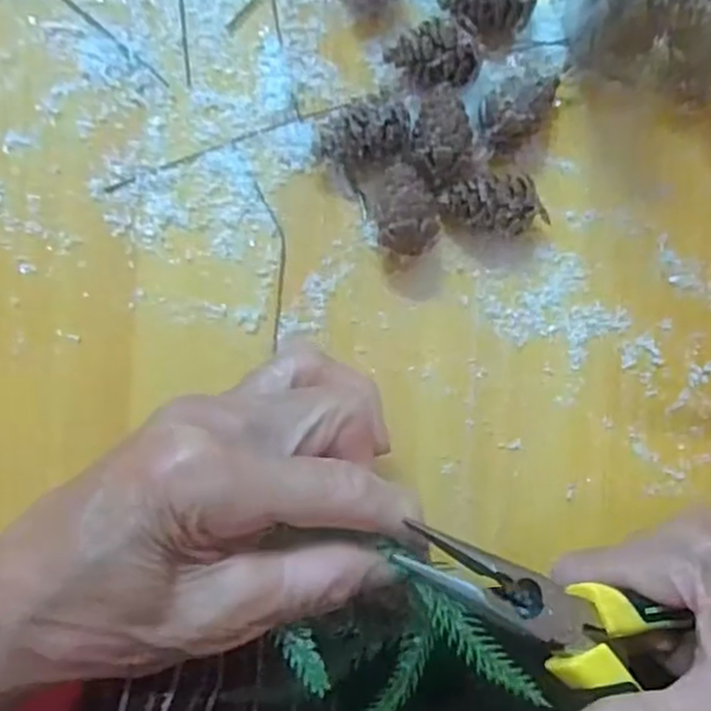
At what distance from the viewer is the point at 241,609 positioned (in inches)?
7.65

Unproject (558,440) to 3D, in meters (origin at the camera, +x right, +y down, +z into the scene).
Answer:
(0.082, 0.035, 0.290)

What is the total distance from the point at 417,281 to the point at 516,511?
0.321 ft

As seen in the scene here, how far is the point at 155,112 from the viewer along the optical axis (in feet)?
0.950

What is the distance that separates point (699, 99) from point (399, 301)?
0.515 ft

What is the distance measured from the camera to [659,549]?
22.7 cm

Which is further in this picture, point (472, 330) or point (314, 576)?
point (472, 330)

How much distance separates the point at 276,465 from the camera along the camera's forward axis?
195 millimetres

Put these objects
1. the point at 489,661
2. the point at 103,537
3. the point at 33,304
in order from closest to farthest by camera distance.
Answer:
the point at 103,537 < the point at 489,661 < the point at 33,304

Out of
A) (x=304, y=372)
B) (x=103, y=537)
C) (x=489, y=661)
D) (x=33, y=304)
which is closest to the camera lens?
(x=103, y=537)

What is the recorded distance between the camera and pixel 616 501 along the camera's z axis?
289 mm

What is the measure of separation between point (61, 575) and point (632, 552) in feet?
0.559

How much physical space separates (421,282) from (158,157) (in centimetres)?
10.4

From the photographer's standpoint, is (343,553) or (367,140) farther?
(367,140)

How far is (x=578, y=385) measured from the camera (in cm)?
29.4

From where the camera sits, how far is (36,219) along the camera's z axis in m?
0.280

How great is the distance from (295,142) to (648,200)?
14.3 centimetres

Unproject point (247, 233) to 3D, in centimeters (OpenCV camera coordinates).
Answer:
(-3.8, -4.2, 28.8)

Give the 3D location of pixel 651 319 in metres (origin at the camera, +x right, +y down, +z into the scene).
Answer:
(0.122, -0.014, 0.302)

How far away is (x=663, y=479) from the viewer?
0.961 feet

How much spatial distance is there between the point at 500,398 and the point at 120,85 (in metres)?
0.177

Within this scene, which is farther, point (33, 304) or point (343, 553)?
point (33, 304)

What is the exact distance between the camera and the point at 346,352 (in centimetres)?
28.5
